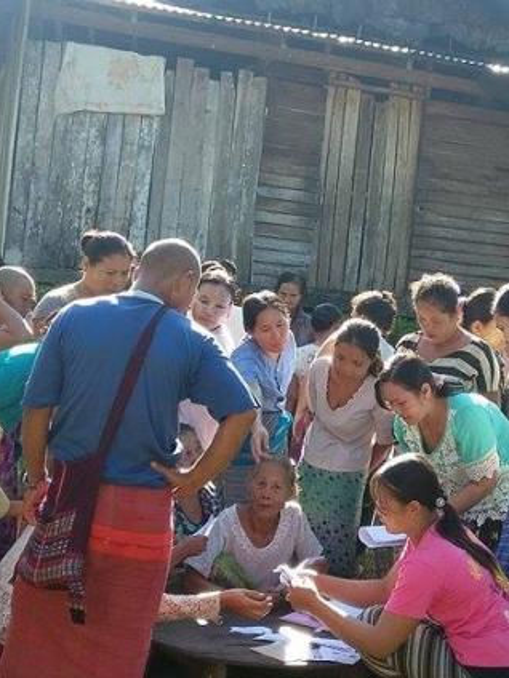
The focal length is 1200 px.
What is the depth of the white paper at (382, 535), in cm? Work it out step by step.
Endpoints: (357, 536), (405, 536)
Physical span ≈ 20.8 cm
Span in pixels = 405 - 357 = 48 px
Distance = focal length * physical span / span in pixels = 1200 * 20.8 / 48 = 520.0 cm
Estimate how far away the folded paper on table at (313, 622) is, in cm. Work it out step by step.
Endpoints: (281, 618), (363, 610)
Physical span ≈ 35.0 cm
Span in pixels = sqrt((363 - 281)^2 + (618 - 610)^2) = 82 px
Distance = focal length * physical span / span in pixels = 1200 * 35.0 / 82 = 512.2 cm
